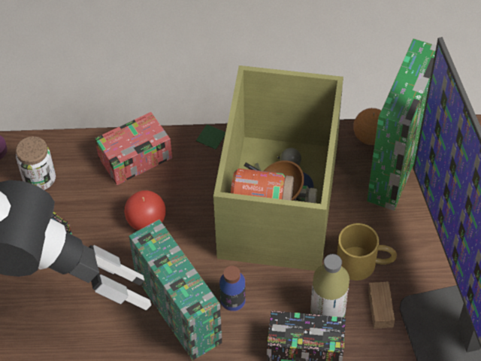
From where this photo was taken, how far away is the block located at 381,304?
=> 221 cm
Looking at this photo, what's the depth of the box located at 176,289?
=> 209 cm
In this picture, how far from the camera is pixel 426,135?
=> 211 cm
Estimate the true distance between the box located at 176,289 and the ball located at 291,156.
=> 42 cm
Does the gap between the lens and the ball located at 291,156 exceed 160 cm? (yes/no)
=> yes
Not the pixel distance, the real one: how far is pixel 322,338 from the jar located at 262,184?
=> 29 cm
